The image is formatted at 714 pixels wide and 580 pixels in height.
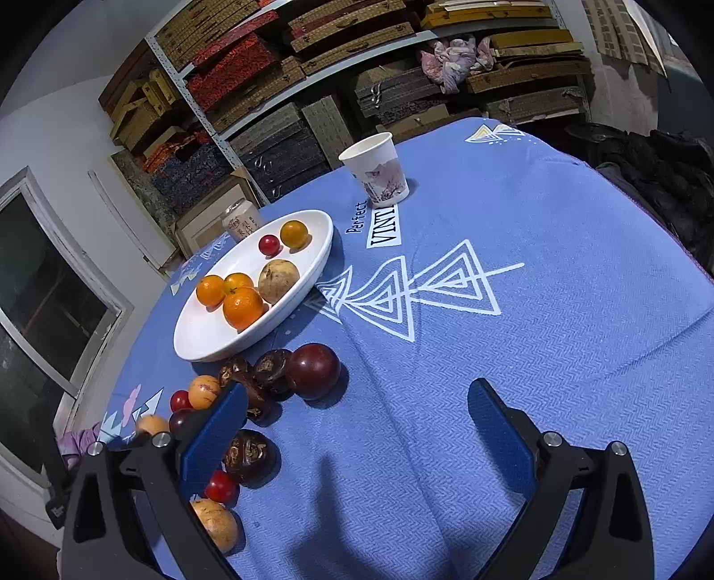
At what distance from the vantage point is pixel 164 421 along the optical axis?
22.3cm

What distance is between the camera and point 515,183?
0.250 m

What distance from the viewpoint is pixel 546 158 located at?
254mm

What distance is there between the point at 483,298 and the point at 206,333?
0.327 meters

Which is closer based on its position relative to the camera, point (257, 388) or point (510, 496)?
point (510, 496)

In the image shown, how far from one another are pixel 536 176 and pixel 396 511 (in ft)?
1.114

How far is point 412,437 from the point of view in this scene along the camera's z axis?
12.7 cm

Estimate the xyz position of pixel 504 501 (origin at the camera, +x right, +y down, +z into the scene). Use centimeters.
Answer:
(6.9, 9.2, 9.1)

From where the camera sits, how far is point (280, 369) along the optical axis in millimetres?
200

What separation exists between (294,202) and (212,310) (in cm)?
28.2

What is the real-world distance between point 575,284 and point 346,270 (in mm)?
213

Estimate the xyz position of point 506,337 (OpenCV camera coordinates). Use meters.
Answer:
(0.091, 0.020, 0.152)

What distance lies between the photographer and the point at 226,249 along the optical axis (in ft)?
1.771

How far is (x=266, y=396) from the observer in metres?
0.189

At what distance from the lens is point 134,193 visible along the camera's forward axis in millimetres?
1163

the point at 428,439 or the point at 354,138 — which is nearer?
the point at 428,439

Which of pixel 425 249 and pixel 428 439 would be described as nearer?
pixel 428 439

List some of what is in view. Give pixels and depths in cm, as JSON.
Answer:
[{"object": "small jar", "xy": [241, 220], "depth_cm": 40.6}, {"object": "maroon ball", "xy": [313, 370], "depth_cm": 17.2}, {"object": "blue tablecloth", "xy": [558, 312], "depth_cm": 14.2}, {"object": "shelves", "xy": [333, 69], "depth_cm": 88.1}, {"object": "paper cup", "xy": [377, 167], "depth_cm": 29.9}, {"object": "white dish", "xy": [201, 335], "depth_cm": 32.4}]
